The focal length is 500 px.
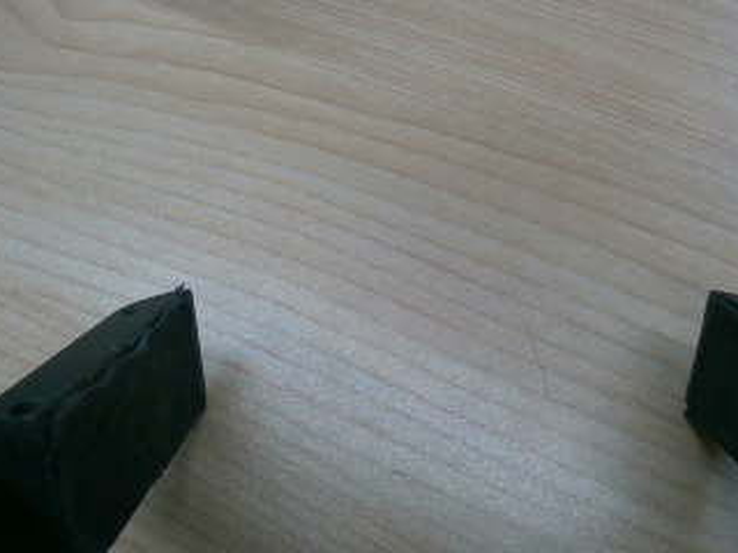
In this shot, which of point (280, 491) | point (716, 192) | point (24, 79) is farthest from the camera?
point (24, 79)

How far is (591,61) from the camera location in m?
0.131

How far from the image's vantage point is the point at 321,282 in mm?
105

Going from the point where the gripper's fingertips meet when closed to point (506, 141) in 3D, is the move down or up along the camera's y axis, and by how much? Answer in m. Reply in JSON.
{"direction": "up", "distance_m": 0.041}

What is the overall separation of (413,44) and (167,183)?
7.4 centimetres

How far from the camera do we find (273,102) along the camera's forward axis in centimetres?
12.8

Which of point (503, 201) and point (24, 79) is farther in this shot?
point (24, 79)

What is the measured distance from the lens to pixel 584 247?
0.106 metres

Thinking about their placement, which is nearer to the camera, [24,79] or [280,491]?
[280,491]

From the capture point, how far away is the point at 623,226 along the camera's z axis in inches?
4.24

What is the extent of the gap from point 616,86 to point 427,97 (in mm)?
50

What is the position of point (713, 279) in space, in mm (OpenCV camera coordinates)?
(73, 1, 101)

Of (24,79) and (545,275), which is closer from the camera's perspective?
(545,275)

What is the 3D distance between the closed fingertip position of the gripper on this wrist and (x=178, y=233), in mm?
60

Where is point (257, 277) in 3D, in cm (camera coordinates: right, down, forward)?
(-2.3, 0.0, 10.6)

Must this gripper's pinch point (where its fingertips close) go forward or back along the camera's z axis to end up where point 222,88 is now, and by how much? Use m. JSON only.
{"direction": "forward", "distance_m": 0.019}

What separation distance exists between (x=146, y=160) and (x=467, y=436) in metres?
0.095

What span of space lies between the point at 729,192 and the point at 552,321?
0.056 m

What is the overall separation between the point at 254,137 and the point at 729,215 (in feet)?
0.367

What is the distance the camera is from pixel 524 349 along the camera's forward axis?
0.096 meters

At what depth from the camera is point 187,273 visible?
0.107 m

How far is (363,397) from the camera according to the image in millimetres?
94

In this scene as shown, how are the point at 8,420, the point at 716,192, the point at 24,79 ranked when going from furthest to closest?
the point at 24,79 > the point at 716,192 > the point at 8,420

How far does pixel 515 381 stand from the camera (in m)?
0.094

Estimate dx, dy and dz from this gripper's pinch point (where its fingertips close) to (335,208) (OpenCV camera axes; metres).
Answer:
(-0.023, -0.024, 0.001)

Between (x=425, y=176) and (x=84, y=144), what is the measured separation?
0.082 meters

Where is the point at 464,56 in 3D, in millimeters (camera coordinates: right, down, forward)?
(26, -59, 133)
